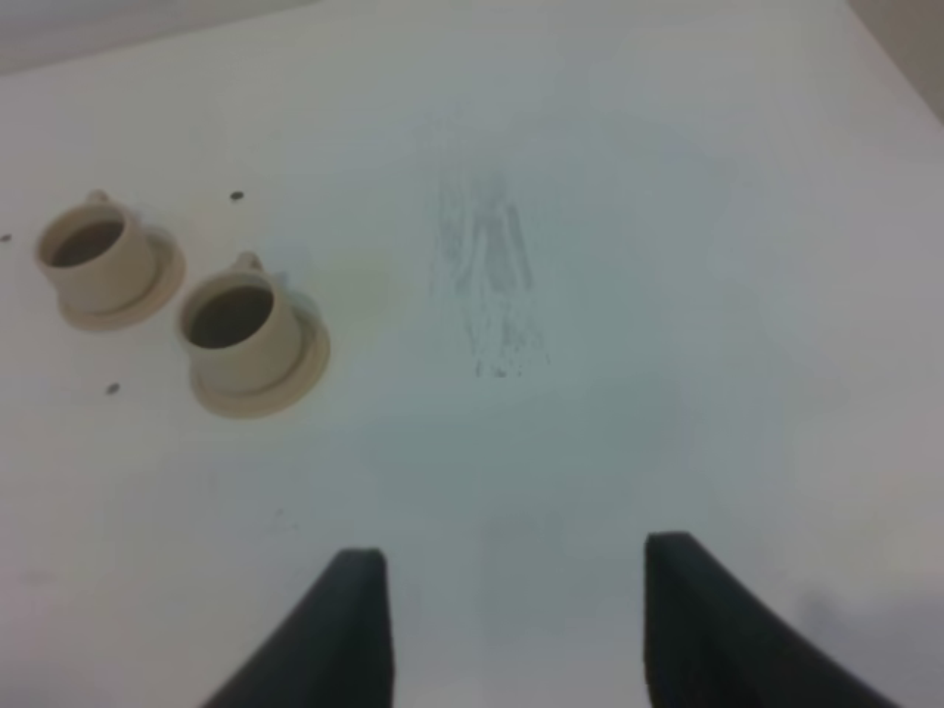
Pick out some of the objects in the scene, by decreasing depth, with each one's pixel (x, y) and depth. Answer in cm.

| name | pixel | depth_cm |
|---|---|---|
| beige saucer | [170, 260] | 55.1 |
| beige cup | [105, 272] | 50.0 |
| beige saucer | [310, 368] | 48.2 |
| beige cup | [251, 353] | 44.6 |

